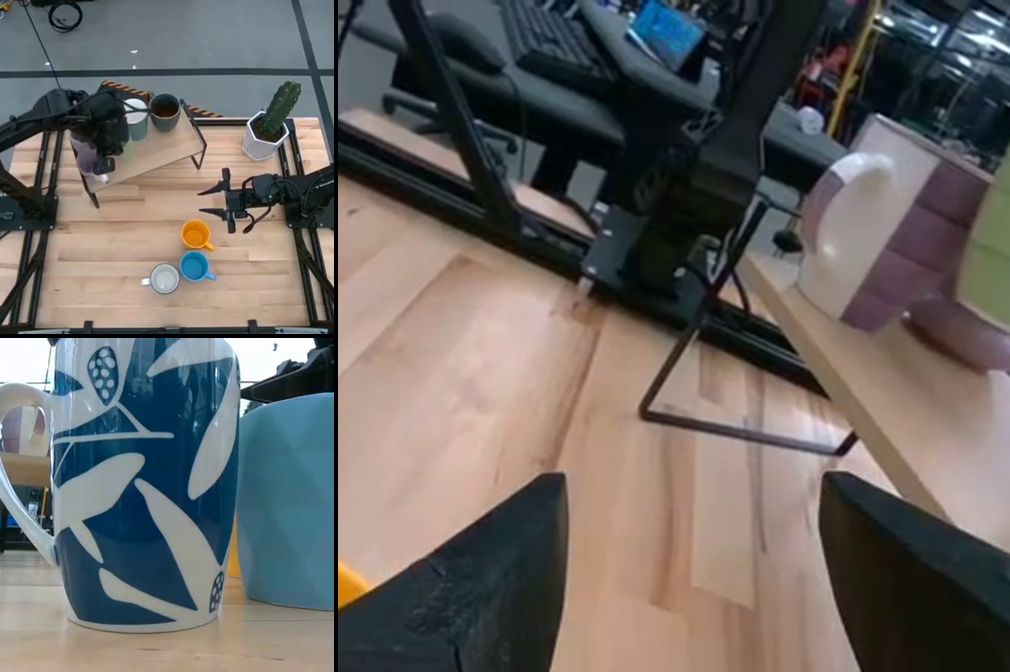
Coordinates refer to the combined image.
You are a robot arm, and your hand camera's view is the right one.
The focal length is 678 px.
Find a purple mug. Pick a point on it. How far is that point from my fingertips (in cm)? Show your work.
Where the fingertips would meet: pixel (704, 495), depth ≈ 10.9 cm
Purple mug: pixel (894, 231), depth ≈ 35.1 cm
Ahead = object depth - fingertip depth = 35.1 - 10.9 = 24.2 cm
Right of the fingertips ≈ 12.2 cm
Down from the fingertips ≈ -9.6 cm
Distance = √(ahead² + right² + down²) = √(24.2² + 12.2² + (-9.6)²) = 28.8 cm
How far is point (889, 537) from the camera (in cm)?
8.2
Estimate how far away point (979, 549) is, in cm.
7.7
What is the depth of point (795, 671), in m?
0.367
